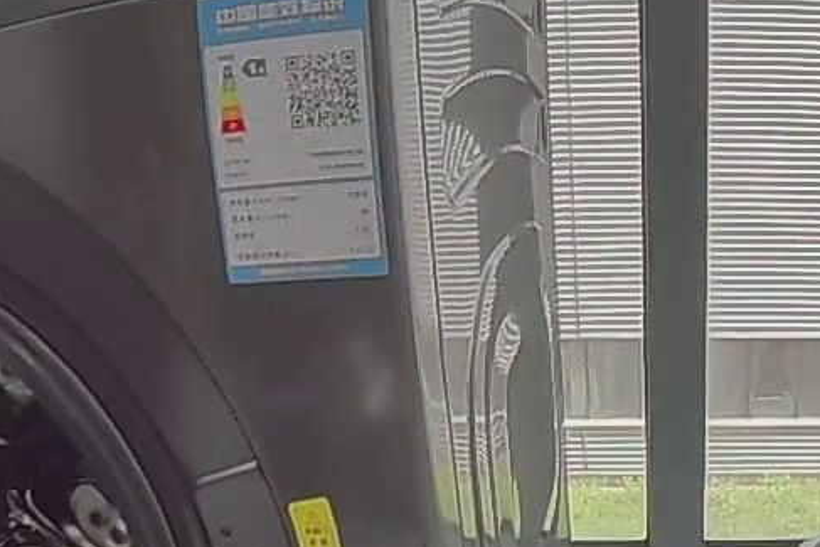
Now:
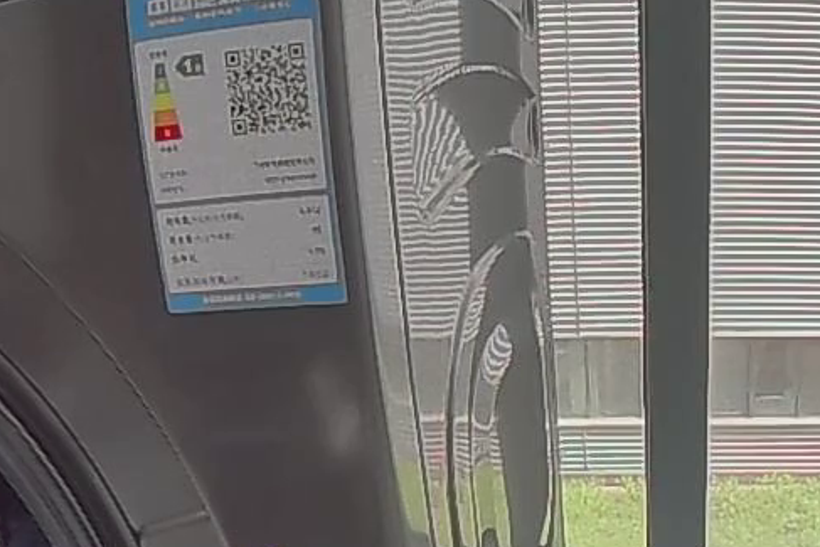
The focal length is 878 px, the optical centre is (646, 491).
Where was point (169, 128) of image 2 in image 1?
[234, 122]
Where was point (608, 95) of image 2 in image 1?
[611, 92]
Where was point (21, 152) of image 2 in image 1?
[96, 140]
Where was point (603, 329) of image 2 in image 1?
[605, 329]
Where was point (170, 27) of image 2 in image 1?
[236, 34]
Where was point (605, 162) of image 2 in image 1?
[607, 161]
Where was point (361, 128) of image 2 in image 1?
[402, 126]
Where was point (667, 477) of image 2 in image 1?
[667, 464]
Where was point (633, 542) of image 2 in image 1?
[635, 531]
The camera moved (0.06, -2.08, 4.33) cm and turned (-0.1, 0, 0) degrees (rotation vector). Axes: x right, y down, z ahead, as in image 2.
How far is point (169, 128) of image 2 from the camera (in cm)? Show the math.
Same point in image 1: (234, 122)
Lens distortion: too large to triangulate
Depth by eye ≈ 24.9 cm
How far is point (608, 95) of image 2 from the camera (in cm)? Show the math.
Same point in image 1: (611, 92)
Lens distortion: too large to triangulate
Depth by eye ≈ 86.2 cm
